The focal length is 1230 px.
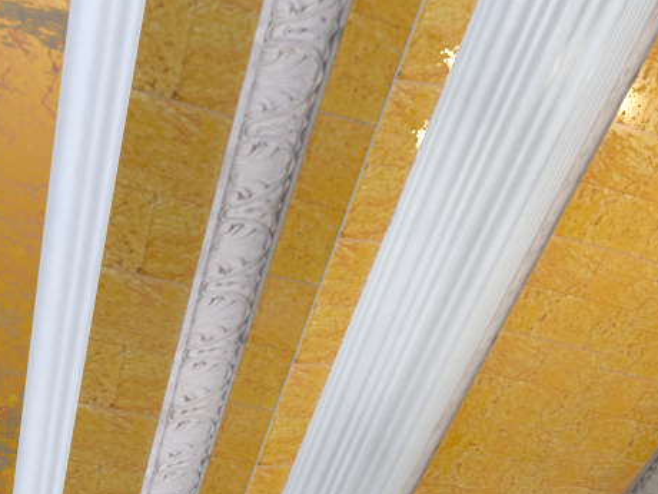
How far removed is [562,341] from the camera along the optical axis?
4645 mm

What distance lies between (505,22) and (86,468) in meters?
1.52

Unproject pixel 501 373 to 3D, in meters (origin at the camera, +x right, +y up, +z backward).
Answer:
(0.64, -0.44, -4.75)

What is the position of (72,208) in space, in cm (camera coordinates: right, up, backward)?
(-40, 5, -214)

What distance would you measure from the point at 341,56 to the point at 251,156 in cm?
27

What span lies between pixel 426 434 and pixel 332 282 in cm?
139

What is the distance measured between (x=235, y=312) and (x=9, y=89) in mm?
1190

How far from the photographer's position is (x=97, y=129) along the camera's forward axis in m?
2.09

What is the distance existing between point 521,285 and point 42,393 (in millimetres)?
2372

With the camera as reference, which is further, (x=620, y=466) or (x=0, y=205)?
(x=620, y=466)

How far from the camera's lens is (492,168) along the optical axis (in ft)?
11.7

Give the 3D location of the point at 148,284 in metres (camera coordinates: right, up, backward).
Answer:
(-0.40, -0.09, -2.94)

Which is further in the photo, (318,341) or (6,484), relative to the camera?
(318,341)

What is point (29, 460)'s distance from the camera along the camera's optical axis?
98.4 inches

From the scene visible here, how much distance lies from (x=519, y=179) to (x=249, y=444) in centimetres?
103

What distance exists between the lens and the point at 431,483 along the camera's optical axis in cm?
515

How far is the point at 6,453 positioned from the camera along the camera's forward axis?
8.06 feet

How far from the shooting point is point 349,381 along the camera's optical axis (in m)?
4.03

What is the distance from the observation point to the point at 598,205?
426cm

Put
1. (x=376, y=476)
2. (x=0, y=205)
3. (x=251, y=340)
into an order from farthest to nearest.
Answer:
(x=376, y=476) > (x=251, y=340) > (x=0, y=205)

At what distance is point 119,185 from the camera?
2.77 meters

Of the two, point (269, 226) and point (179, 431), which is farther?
point (179, 431)

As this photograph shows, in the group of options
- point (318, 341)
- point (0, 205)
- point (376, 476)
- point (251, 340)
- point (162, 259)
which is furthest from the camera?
point (376, 476)
